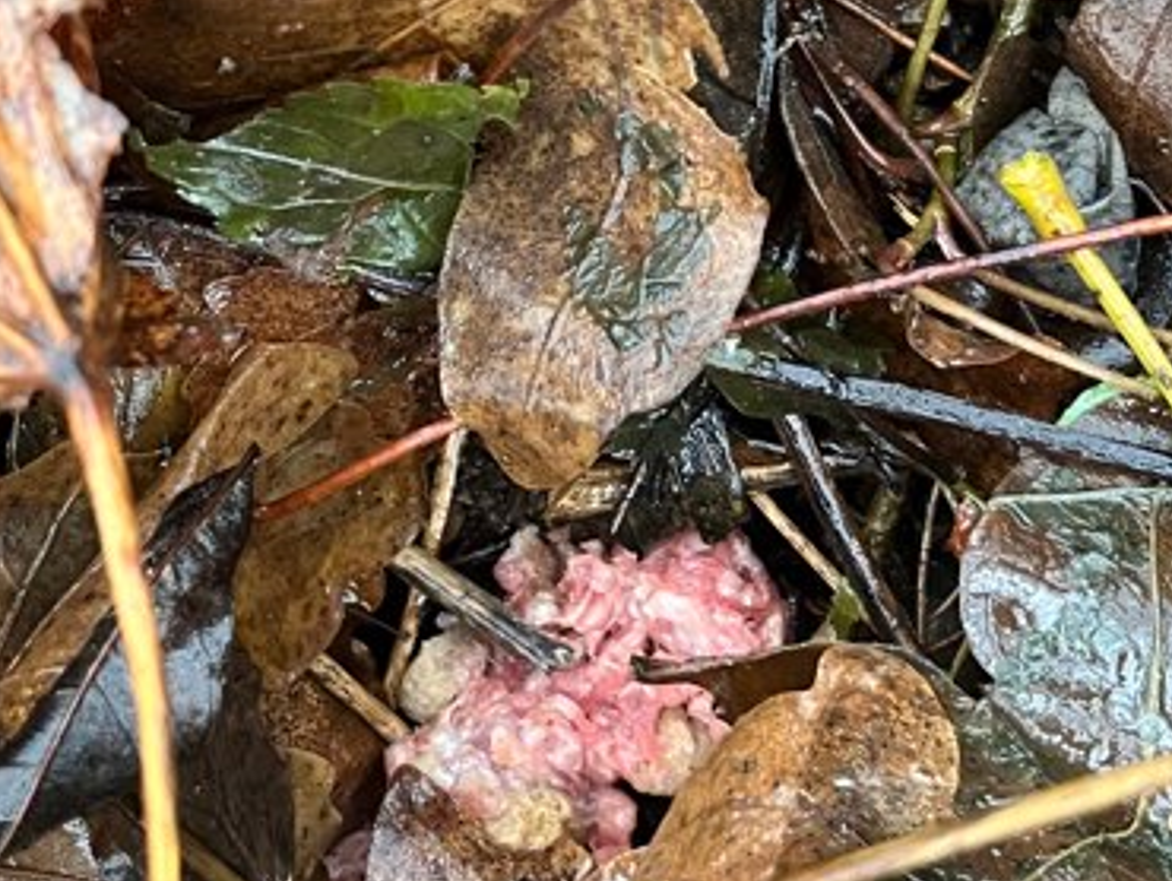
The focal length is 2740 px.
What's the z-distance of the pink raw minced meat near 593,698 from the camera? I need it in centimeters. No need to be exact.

approximately 22 centimeters

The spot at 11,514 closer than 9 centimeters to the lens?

no

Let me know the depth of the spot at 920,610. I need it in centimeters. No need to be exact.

approximately 22 centimeters

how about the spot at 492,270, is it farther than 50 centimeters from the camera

no

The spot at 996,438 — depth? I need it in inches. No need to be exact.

approximately 9 inches

